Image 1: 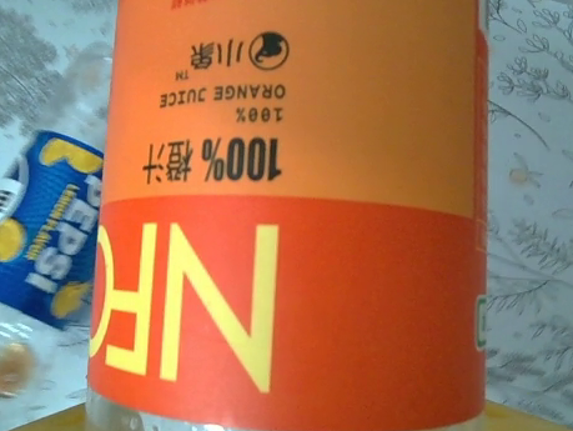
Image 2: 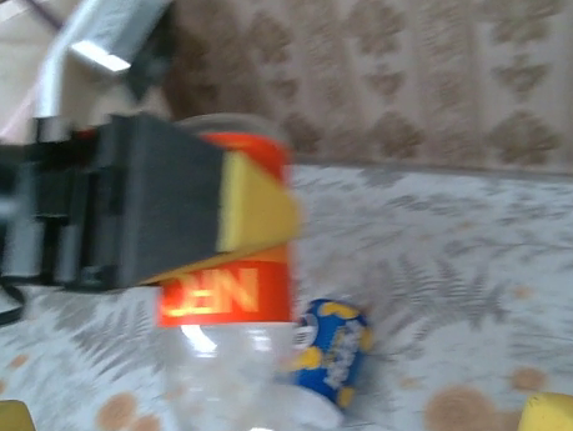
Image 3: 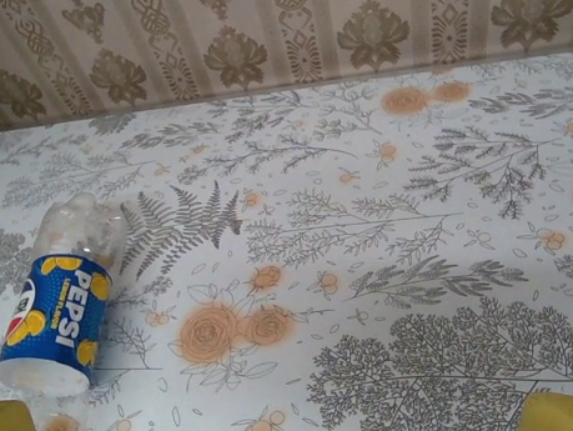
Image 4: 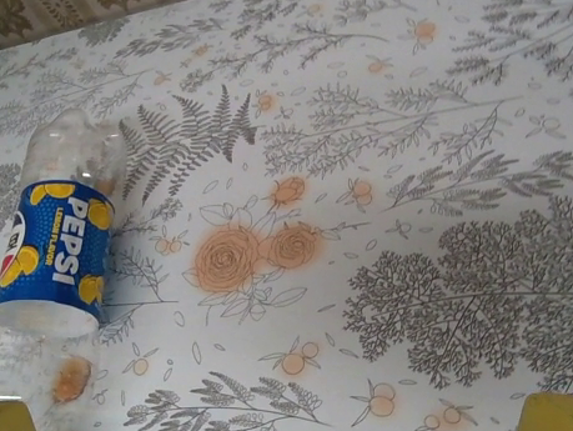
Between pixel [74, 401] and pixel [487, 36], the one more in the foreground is pixel [74, 401].
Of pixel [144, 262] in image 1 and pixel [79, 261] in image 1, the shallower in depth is pixel [144, 262] in image 1.
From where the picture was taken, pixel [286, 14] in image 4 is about 393mm away.
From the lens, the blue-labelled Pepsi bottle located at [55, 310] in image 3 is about 295mm away.
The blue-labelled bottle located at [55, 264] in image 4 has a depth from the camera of 256mm.
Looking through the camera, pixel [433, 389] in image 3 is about 270mm away.
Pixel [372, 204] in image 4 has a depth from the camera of 278mm.
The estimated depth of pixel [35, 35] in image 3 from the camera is 521mm.
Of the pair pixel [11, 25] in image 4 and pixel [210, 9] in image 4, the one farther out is pixel [11, 25] in image 4.
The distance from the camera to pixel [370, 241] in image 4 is 266mm.
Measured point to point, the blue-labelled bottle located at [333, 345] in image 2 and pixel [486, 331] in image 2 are 127mm apart.
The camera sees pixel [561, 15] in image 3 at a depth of 450mm.
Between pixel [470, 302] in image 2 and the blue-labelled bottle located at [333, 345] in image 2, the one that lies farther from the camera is pixel [470, 302] in image 2.
